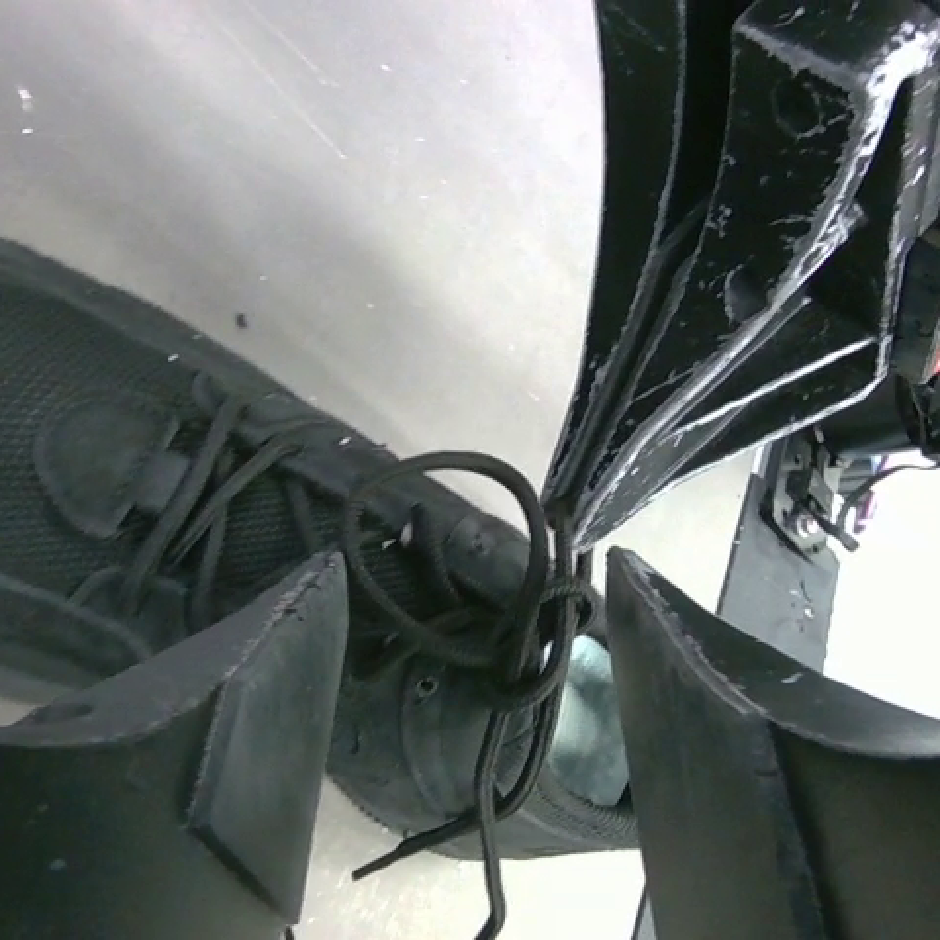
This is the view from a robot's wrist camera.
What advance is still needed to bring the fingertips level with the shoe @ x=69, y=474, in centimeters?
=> 0.7
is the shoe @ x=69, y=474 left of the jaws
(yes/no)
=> yes
